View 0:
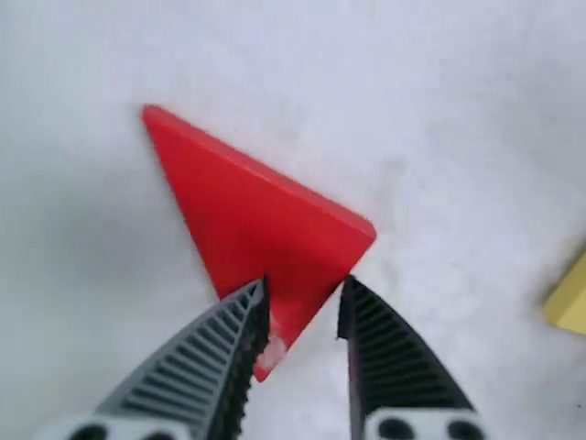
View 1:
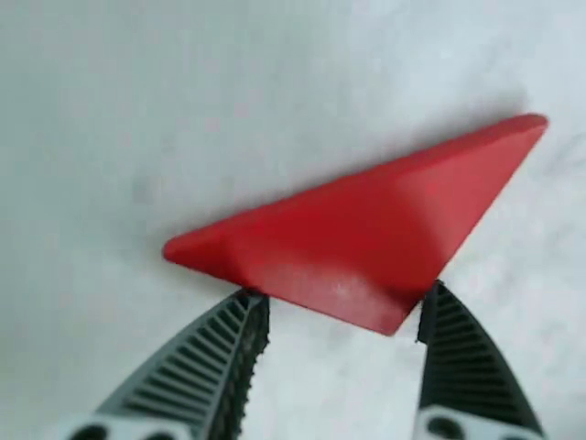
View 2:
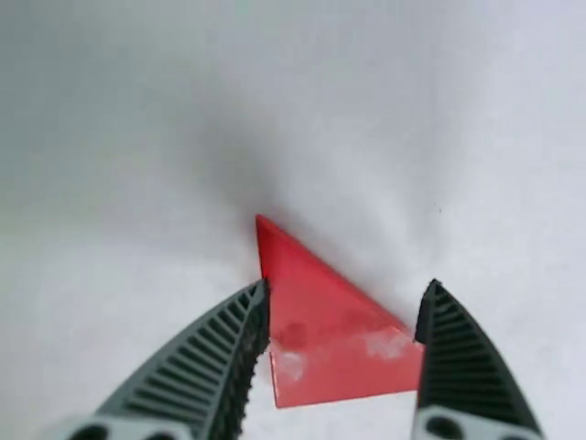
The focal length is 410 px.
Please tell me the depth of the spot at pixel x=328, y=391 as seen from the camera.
6 inches
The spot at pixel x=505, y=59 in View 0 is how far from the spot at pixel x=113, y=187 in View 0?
4 inches
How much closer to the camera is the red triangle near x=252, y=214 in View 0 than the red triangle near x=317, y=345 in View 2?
1 inch
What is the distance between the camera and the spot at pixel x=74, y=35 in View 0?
3 inches
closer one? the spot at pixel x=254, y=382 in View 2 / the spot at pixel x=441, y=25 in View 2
the spot at pixel x=441, y=25 in View 2
